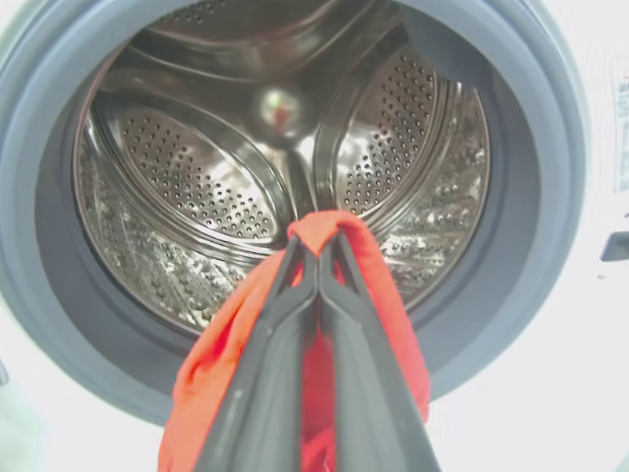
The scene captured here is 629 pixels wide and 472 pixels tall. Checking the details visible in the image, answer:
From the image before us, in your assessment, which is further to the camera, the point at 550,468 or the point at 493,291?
the point at 550,468

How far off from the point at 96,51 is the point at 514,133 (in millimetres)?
222

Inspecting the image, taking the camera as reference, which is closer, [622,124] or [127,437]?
[622,124]

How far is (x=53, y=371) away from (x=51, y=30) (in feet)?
0.677

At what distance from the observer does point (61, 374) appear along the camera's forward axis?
25.5 cm

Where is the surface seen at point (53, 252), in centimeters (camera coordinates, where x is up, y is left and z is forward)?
(-0.9, 15.1, 22.6)

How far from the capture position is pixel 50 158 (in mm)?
202

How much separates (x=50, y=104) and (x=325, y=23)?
41.1 centimetres

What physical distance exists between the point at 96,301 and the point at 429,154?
19.73 inches

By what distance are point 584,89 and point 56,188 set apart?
29.5 cm

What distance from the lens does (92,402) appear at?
272mm

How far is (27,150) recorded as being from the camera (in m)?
0.179

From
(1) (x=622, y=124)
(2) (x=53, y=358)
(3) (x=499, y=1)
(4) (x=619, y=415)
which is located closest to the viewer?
(3) (x=499, y=1)

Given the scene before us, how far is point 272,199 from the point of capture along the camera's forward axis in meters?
0.619

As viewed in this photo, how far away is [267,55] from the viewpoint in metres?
0.501

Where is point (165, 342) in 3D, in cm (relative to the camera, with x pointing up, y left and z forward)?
(-8.7, 12.2, 32.5)

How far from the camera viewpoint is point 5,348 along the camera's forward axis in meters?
0.239

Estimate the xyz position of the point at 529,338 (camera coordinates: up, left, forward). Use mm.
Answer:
(-75, -157, 283)

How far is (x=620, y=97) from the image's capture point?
19.0 cm

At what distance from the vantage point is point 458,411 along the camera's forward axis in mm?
320

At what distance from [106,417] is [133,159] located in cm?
40.2

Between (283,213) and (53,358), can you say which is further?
(283,213)

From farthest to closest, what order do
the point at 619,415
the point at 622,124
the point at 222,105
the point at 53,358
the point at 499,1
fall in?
the point at 222,105, the point at 619,415, the point at 53,358, the point at 622,124, the point at 499,1
